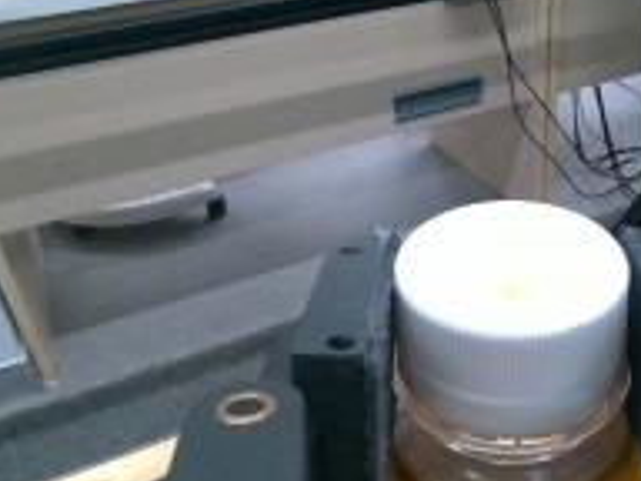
Which of the two, the cap at x=509, y=298 or pixel x=378, y=158, is further from the camera?
pixel x=378, y=158

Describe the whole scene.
A bottle with a ribbed white lid is close to the camera, next to dark gripper parts. Behind it is a beige desk or workbench with a grey floor beneath it. Black cables hang down at the upper right, and part of a pale base with a dark caster shows under the desk.

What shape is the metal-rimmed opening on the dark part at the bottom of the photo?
A round ring

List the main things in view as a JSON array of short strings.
["bottle with a white lid", "dark gripper parts", "beige desk or workbench", "black cables", "pale base with a dark caster", "grey floor"]

Judging from the image, how far is the cap at x=509, y=298 from pixel x=51, y=252?
1.98 m

